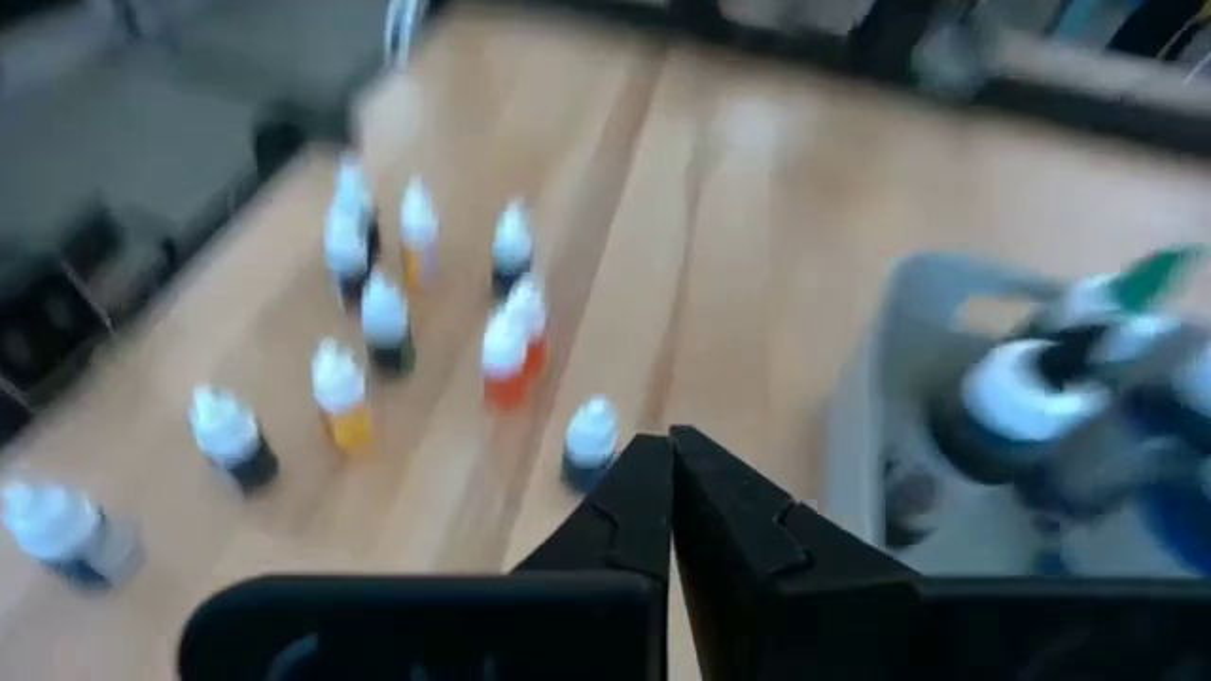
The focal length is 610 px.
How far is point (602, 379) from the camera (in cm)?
27.5
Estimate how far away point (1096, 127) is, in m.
0.486
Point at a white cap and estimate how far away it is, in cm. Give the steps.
Position in the image: (591, 441)
Edges: (566, 431), (617, 431)
Size in the image = 617 − 566 = 51 px
Real size ≈ 1.8 cm
Depth = focal length × real size ÷ size in the image = 610 × 1.8 ÷ 51 = 21.5 cm
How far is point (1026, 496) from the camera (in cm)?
25.4
